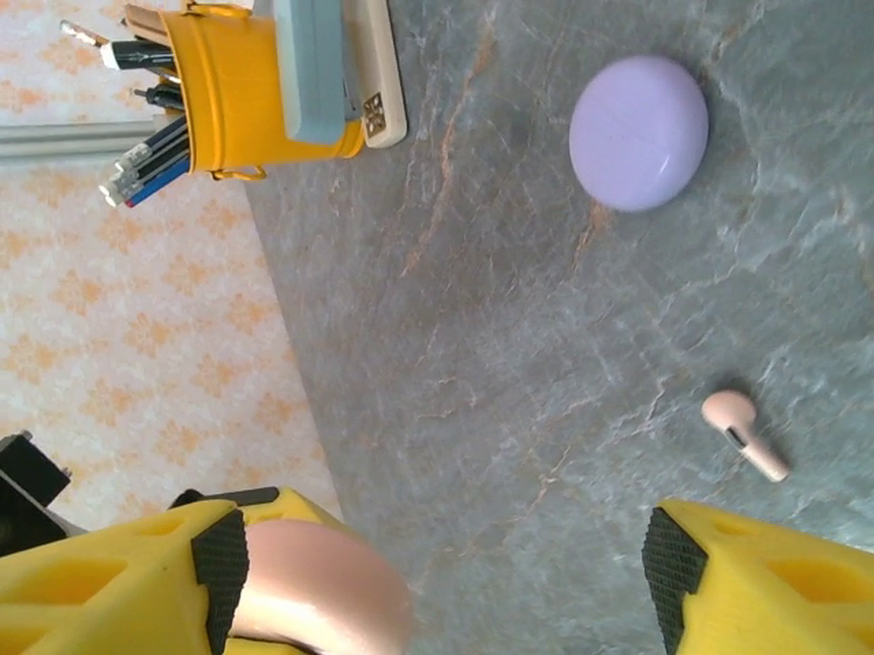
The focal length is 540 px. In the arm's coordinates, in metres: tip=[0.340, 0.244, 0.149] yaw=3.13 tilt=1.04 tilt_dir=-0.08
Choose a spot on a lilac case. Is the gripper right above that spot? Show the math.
Lilac case: at (638, 133)
Spot straight below the gripper: (830, 355)
Offset right in the picture ≈ -0.060 m
Offset up in the picture ≈ 0.059 m
Picture right, in the arm's axes = (cos(yaw), sin(yaw)) = (cos(3.13), sin(3.13)) = (-1.000, 0.012)
Picture up, in the arm's axes = (-sin(yaw), cos(yaw)) = (-0.012, -1.000)
Move = offset right · picture right + offset up · picture up = -0.060 · (-1.000, 0.012) + 0.059 · (-0.012, -1.000) = (0.059, -0.060) m
New position = tip + move = (0.340, 0.244) + (0.059, -0.060) = (0.399, 0.184) m
Distance to move = √(0.059² + (-0.060)²) = 0.084 m
Lined up (within 0.02 m)? 0.084 ≥ 0.02, so no
